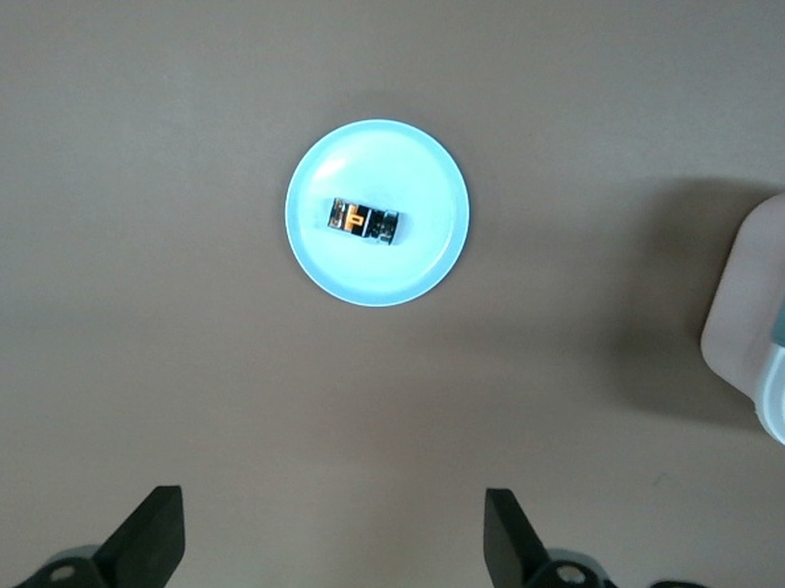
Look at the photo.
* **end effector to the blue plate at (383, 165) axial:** 369mm
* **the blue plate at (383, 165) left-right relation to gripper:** right
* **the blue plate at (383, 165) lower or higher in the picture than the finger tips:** higher
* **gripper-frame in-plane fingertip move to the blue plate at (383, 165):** right by 27mm / up by 189mm
